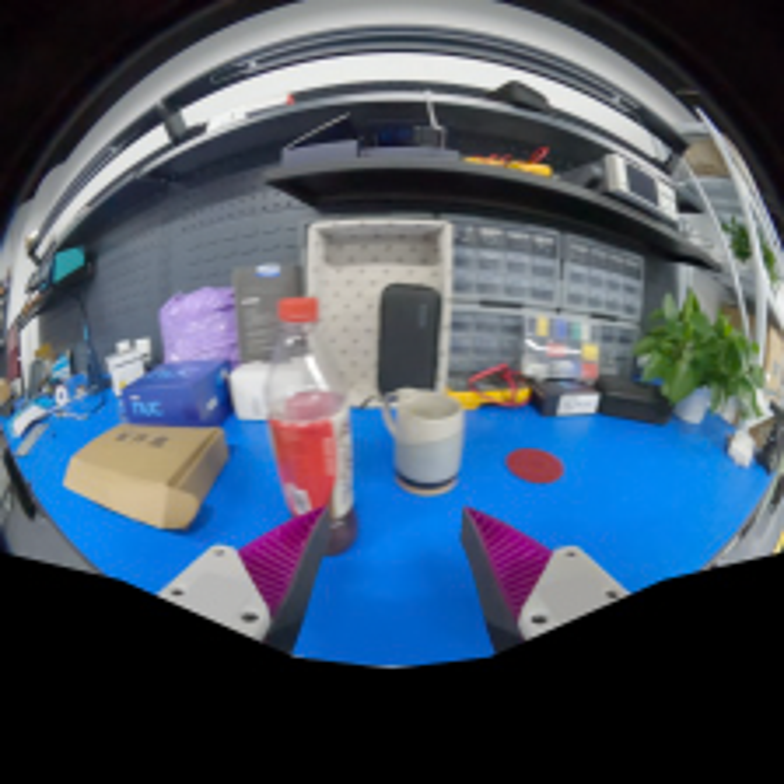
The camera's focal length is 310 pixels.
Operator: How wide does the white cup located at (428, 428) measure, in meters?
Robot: roughly 0.078 m
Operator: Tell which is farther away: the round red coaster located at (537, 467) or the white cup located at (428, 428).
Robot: the round red coaster
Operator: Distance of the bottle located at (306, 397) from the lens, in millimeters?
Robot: roughly 205 mm
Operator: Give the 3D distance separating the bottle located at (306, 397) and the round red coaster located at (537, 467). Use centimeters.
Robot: roughly 35.1 cm
